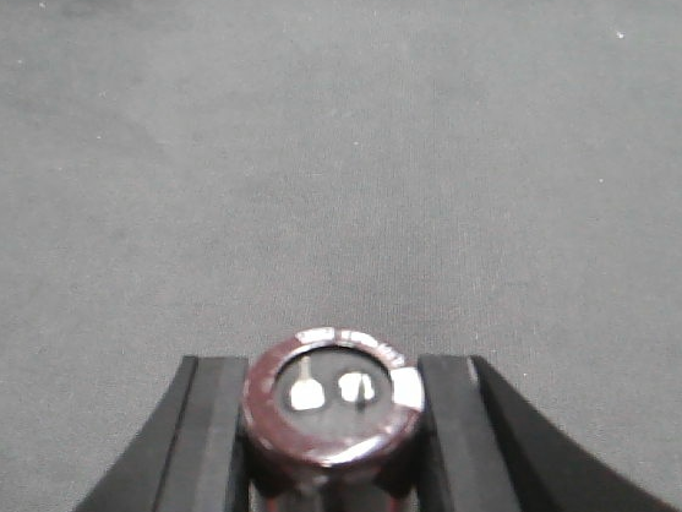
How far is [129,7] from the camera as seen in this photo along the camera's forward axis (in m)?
0.761

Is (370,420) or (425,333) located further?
(425,333)

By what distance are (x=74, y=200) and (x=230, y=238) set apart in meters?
0.157

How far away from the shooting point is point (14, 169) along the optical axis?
58.2 centimetres

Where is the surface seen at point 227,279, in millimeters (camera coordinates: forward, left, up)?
(507, 96, -20)

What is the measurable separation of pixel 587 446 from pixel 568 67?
45.1cm

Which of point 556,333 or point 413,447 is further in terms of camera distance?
point 556,333

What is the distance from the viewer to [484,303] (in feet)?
1.618

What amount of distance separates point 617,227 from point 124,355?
428 millimetres

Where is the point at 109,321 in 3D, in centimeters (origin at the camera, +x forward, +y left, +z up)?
(48.1, 18.4, -5.2)

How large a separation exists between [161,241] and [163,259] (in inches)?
0.79

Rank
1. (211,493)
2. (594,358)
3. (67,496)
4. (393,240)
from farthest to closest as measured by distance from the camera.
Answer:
(393,240)
(594,358)
(67,496)
(211,493)

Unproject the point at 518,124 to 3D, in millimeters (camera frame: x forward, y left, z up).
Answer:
(623, -182, 136)

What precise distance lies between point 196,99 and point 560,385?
1.505 ft

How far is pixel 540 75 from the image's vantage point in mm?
672

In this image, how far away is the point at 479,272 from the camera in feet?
1.677

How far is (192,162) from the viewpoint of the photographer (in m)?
0.592

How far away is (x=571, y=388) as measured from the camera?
0.449 metres

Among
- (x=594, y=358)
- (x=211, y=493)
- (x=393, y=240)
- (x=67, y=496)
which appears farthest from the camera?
(x=393, y=240)

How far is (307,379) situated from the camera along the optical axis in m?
0.102

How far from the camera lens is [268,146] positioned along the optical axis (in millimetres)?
607

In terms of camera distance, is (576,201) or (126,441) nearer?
(126,441)

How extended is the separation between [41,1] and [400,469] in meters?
0.859
